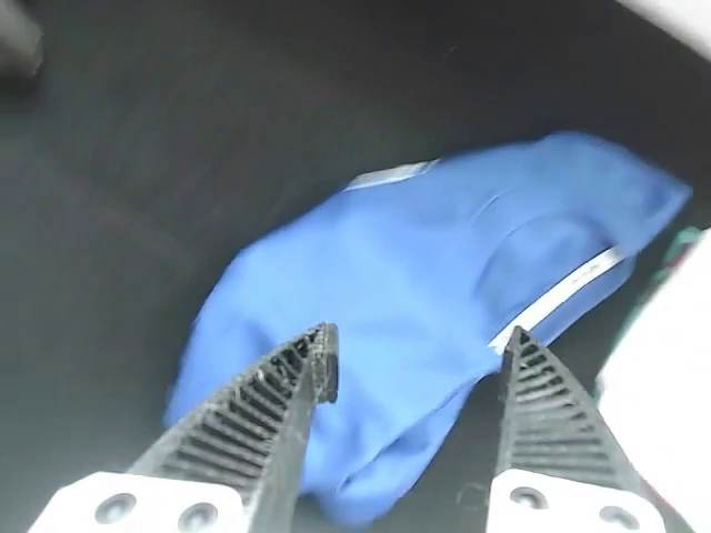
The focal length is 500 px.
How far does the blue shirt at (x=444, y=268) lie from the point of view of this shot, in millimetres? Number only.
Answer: 302
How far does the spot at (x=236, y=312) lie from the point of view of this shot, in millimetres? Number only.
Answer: 274
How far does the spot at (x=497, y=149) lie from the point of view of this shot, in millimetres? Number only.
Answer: 323
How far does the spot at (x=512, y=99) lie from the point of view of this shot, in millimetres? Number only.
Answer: 346
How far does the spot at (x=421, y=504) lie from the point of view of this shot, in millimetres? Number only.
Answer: 302
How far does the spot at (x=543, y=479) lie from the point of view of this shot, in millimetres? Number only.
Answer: 78
